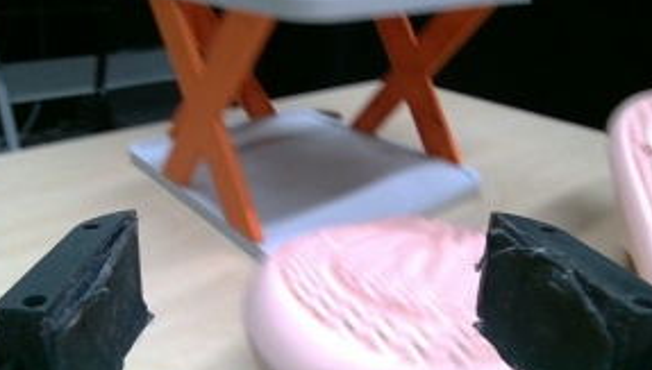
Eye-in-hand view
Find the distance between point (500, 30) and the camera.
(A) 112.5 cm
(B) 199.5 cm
(A) 112.5 cm
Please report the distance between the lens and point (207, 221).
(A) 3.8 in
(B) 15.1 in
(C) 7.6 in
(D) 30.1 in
(B) 15.1 in
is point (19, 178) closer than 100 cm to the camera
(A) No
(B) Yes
(B) Yes
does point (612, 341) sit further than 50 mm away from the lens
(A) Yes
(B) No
(A) Yes
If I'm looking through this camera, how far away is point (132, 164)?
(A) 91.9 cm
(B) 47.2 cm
(B) 47.2 cm
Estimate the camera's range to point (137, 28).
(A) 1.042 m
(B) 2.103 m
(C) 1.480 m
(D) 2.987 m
(A) 1.042 m
